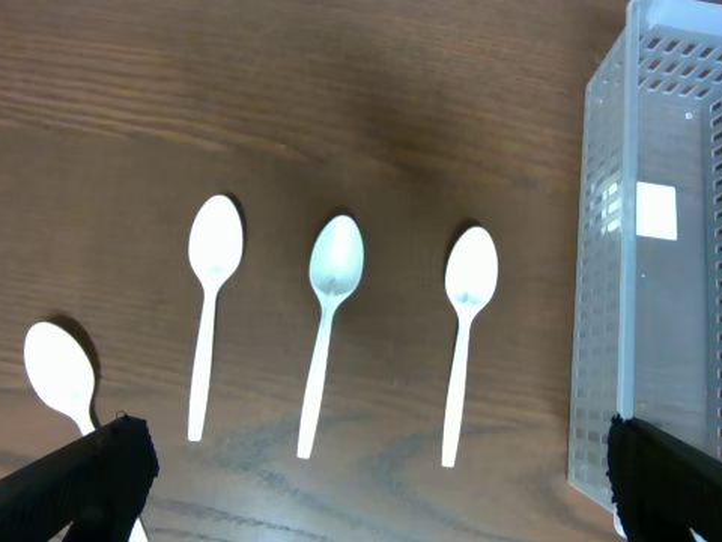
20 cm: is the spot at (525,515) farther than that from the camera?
yes
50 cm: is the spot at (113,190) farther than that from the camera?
no
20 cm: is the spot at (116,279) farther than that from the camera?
yes
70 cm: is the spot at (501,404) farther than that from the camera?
no
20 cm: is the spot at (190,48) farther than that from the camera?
yes
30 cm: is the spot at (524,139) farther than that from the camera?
yes
